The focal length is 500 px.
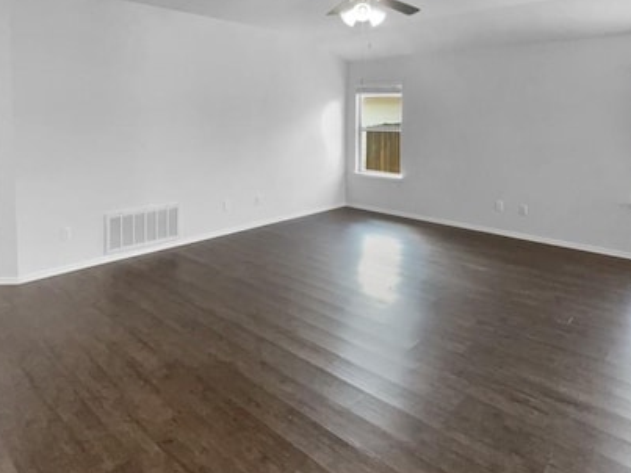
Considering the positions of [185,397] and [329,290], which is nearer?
[185,397]

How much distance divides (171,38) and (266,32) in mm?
1450

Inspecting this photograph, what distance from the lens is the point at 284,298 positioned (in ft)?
13.6

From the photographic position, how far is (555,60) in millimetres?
5544

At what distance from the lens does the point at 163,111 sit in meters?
5.44

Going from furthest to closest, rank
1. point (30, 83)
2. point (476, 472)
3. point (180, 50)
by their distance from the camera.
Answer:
point (180, 50), point (30, 83), point (476, 472)

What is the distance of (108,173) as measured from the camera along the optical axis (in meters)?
5.07

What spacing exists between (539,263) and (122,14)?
4925 mm

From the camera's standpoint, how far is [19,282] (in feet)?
14.8

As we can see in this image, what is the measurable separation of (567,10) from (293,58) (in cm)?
355

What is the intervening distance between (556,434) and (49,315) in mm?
3460

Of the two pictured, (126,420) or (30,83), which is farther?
(30,83)

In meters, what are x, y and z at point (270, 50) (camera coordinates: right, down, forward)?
(-0.60, -2.48, 6.46)

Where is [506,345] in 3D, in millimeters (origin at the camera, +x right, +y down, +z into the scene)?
(1259, 707, 3293)

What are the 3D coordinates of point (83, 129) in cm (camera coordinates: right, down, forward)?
(-223, -105, 479)

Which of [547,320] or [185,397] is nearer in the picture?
[185,397]

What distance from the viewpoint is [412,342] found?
3335 millimetres

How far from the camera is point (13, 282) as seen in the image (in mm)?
4505

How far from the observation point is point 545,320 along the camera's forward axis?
3.69 metres

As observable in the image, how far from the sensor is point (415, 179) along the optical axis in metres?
7.17

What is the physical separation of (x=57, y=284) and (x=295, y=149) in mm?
3678

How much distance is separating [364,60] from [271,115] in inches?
76.1

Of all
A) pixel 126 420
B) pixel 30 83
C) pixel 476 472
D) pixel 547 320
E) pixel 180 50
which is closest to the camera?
pixel 476 472
